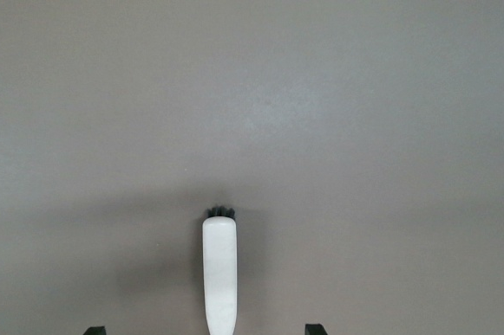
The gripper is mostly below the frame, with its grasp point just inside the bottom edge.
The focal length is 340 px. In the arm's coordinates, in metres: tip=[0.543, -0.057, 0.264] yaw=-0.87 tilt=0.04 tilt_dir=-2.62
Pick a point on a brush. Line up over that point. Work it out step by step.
Brush: pixel (219, 227)
Where the gripper would land: (218, 232)
Offset right in the picture ≈ 0.002 m
Offset up in the picture ≈ 0.007 m
Picture right, in the arm's axes = (cos(yaw), sin(yaw)) = (cos(-0.87), sin(-0.87)) = (0.645, -0.764)
Picture up, in the arm's axes = (-sin(yaw), cos(yaw)) = (0.764, 0.645)
Move = offset right × picture right + offset up × picture up = 0.002 × (0.645, -0.764) + 0.007 × (0.764, 0.645) = (0.007, 0.003) m
Goal = tip + move = (0.543, -0.057) + (0.007, 0.003) = (0.550, -0.054) m
Length of the move = √(0.007² + 0.003²) = 0.008 m
Lined up before moving (within 0.02 m)? 0.008 < 0.02, so yes
